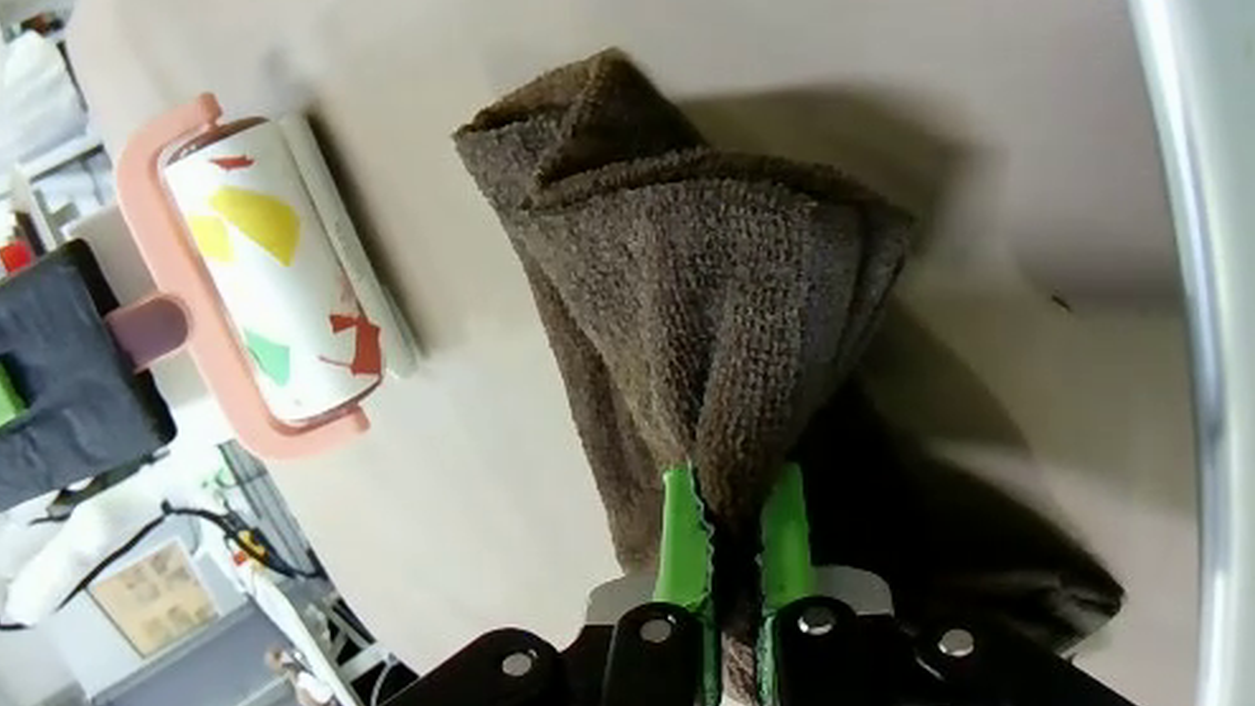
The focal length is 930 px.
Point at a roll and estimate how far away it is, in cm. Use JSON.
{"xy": [306, 333], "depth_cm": 30.6}
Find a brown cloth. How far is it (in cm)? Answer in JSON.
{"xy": [707, 283], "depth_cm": 13.1}
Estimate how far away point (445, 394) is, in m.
0.347
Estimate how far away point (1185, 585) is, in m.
0.129
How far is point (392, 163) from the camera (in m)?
0.293
